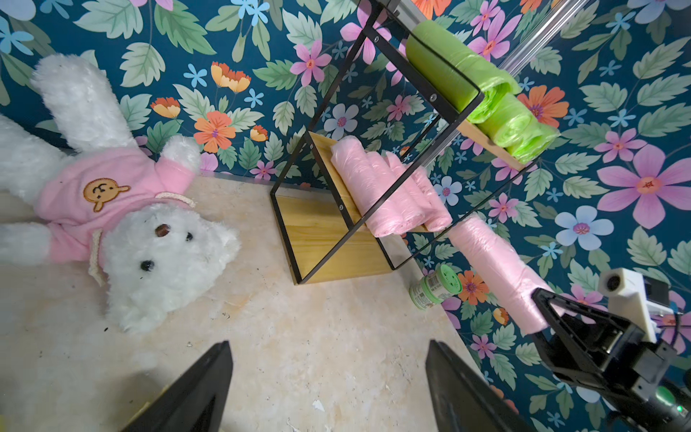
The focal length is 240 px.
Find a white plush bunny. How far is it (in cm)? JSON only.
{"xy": [113, 206], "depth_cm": 26.6}
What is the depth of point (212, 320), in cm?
33.2
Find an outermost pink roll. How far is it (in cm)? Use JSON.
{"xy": [509, 278], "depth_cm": 28.4}
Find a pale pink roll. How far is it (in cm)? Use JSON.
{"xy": [349, 159], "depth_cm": 37.1}
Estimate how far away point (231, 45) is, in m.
0.37
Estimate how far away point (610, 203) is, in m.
0.51
